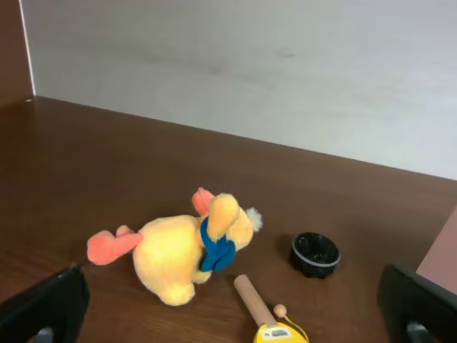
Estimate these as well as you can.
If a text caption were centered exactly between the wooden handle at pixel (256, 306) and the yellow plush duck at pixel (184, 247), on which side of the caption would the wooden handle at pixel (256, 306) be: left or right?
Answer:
Right
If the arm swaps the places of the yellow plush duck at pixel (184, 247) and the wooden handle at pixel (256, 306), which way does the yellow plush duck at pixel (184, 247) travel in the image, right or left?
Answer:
Right
